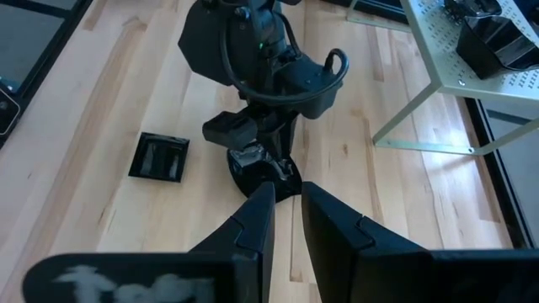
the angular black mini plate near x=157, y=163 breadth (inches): 2.4
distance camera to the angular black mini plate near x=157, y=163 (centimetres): 34.5
